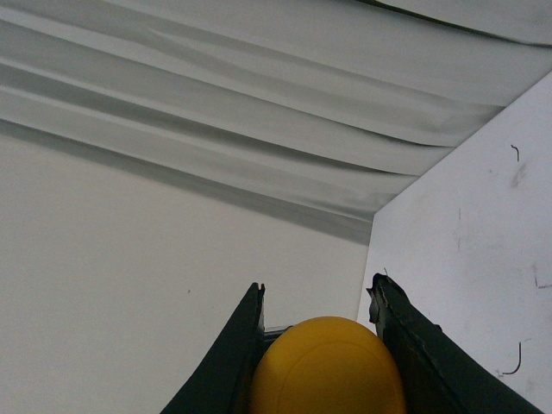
What's the z-distance of the spot at 31,13 from the camera, in centimeters?
Approximately 47.3 cm.
camera distance: the spot at 510,78 less than the round yellow cap located at 328,370? Reply YES or NO.
NO.
Depth estimate for the spot at 523,170, please. Measure in centimeters.
43.7 cm from the camera.
What is the depth value of the spot at 497,89, in centimeters?
The depth is 46.5 cm.
distance camera the spot at 316,195
Measure in centimeters.
About 88.4 cm from the camera.
